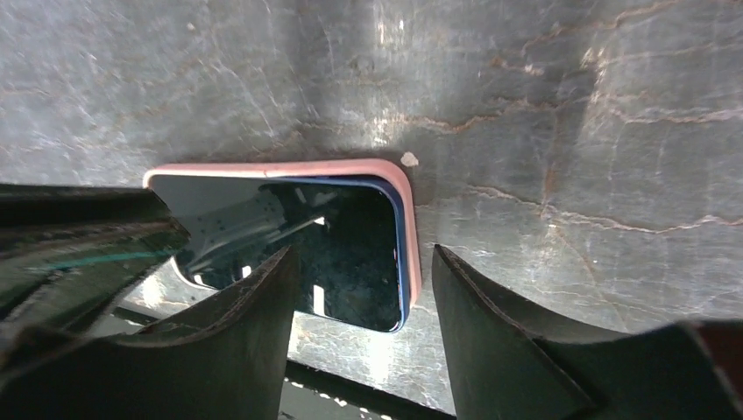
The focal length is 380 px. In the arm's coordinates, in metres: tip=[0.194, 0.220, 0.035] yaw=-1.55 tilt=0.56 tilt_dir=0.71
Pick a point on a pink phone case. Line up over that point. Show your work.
Pink phone case: pixel (380, 168)
Spot straight below the gripper: (374, 241)
Error right in the picture ≈ -0.001 m
Error up in the picture ≈ 0.029 m
Picture right, in the arm's axes = (cos(yaw), sin(yaw)) = (cos(-1.55), sin(-1.55)) = (0.021, -1.000)
Picture up, in the arm's axes = (-sin(yaw), cos(yaw)) = (1.000, 0.021)
Move = error right * picture right + error up * picture up = -0.001 * (0.021, -1.000) + 0.029 * (1.000, 0.021) = (0.029, 0.002) m
Goal = tip + move = (0.194, 0.220) + (0.029, 0.002) = (0.223, 0.222) m
Distance to move = sqrt(0.029^2 + 0.002^2) = 0.029 m
Lined up before the move (within 0.02 m)? 0.029 >= 0.02, so no
